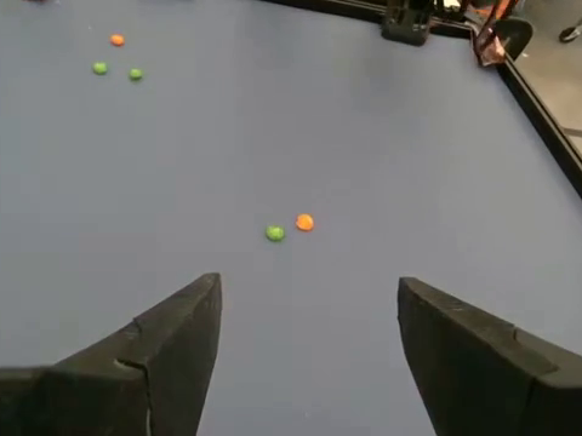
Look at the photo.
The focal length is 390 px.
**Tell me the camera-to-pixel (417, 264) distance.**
35.5 cm.

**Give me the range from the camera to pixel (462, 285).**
35.4 cm.

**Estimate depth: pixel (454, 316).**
8.0 cm.

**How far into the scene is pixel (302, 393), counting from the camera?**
26.4 cm.

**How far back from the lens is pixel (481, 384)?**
7.0 cm.

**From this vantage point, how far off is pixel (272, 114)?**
43.2 cm.

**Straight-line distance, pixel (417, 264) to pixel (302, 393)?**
15.9 cm.

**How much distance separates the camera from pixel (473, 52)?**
64.7 cm.

